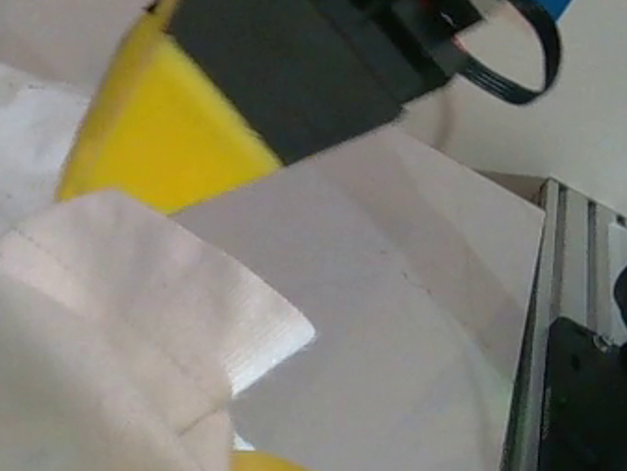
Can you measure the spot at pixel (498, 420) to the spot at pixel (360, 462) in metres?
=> 0.109 m
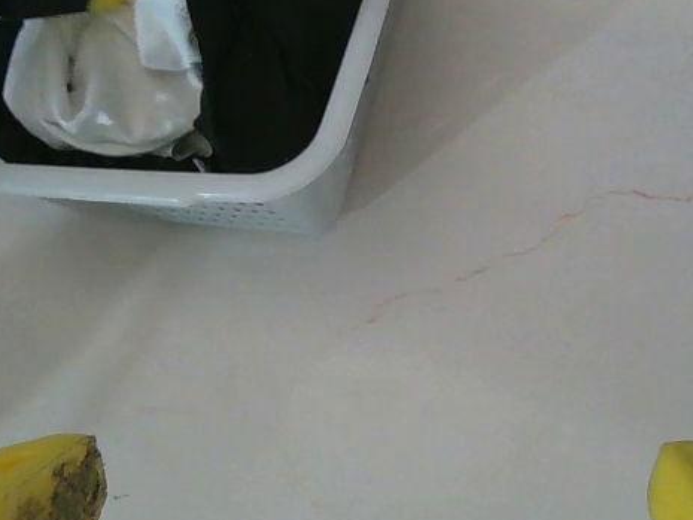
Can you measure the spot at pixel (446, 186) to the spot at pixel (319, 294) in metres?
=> 0.097 m
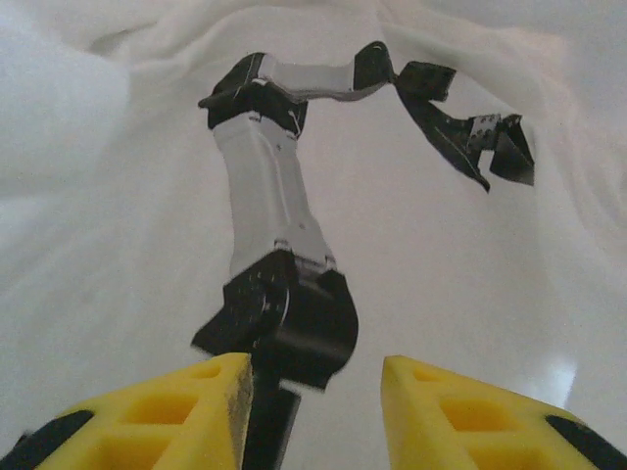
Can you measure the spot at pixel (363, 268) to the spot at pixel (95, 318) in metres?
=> 0.111 m
